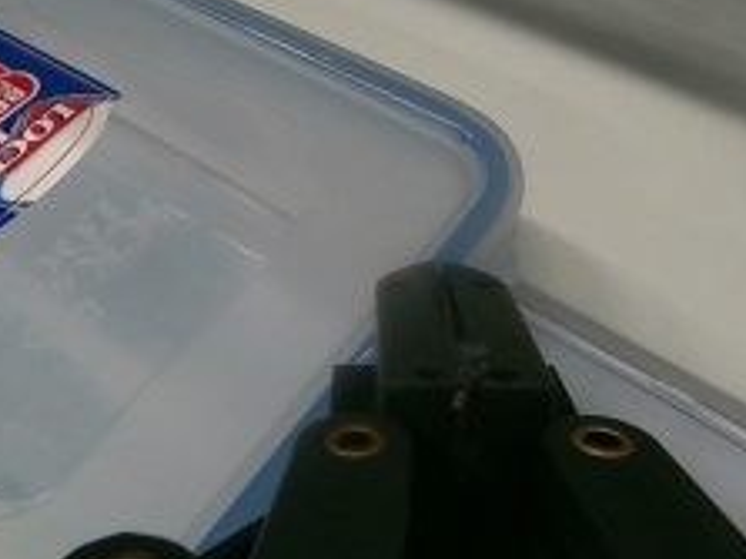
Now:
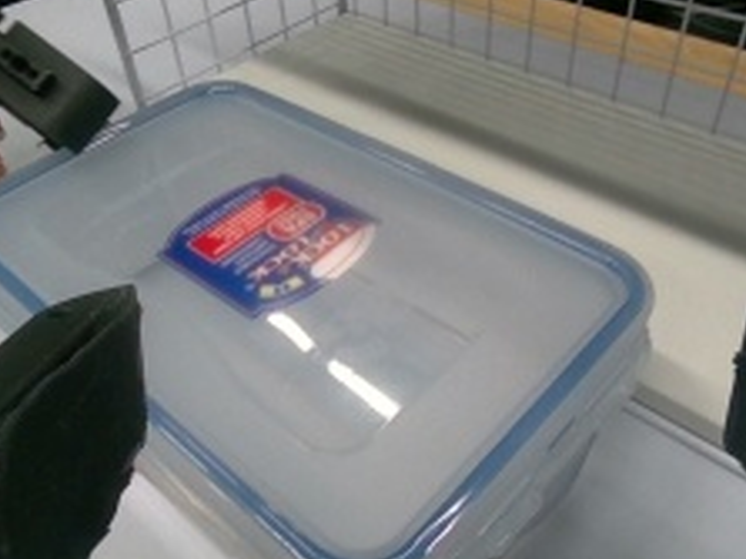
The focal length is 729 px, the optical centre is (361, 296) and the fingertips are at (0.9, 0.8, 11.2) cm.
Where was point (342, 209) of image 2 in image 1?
[66, 78]
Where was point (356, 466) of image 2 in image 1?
[44, 526]
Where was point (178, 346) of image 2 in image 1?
out of view
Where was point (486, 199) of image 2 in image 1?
[289, 42]
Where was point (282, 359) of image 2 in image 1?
out of view
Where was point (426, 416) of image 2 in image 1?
[158, 432]
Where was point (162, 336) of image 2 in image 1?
out of view
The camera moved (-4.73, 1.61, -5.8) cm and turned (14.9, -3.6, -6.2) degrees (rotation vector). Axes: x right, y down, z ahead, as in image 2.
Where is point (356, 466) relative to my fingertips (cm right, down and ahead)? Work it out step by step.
Match in image 1: (44, 526)
Lens distortion: small
Corrected for the turn = (44, 526) rotated by (-14.9, 3.6, 6.2) degrees = (28, 709)
Disparity in x = 28 − 356 = -328 px
Pixels from centre = 28 − 361 = -333 px
Depth = (focal length × move right − pixels from centre × move ahead) ÷ disparity = (729 × (-4.73) − (-333) × (-5.8)) ÷ (-328) = (-3448.17 − 1931.4) ÷ (-328) = -5379.57 ÷ (-328) = 16.4 cm
Right of the camera = (x − centre x) × depth ÷ focal length = (356 − 361) × 16.4 ÷ 729 = -0.1 cm
Down from the camera = (y − centre y) × depth ÷ focal length = (466 − 296) × 16.4 ÷ 729 = 3.8 cm
Offset = (right, down, depth) − fingertips = (-0.1, 3.8, 16.4) − (0.9, 0.8, 11.2) = (-1.0, 3.0, 5.2) cm
Would the fingertips close on that exact spot? no
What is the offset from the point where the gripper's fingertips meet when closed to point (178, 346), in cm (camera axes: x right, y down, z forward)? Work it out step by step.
Match in image 1: out of view, so can't triangulate
Depth by eye ≈ 18.5 cm
Right of the camera = (x − centre x) × depth ÷ focal length = (178 − 361) × 18.5 ÷ 729 = -4.6 cm
Down from the camera = (y − centre y) × depth ÷ focal length = (346 − 296) × 18.5 ÷ 729 = 1.3 cm
Offset = (right, down, depth) − fingertips = (-4.6, 1.3, 18.5) − (0.9, 0.8, 11.2) = (-5.5, 0.5, 7.3) cm
Would the fingertips close on that exact spot? no
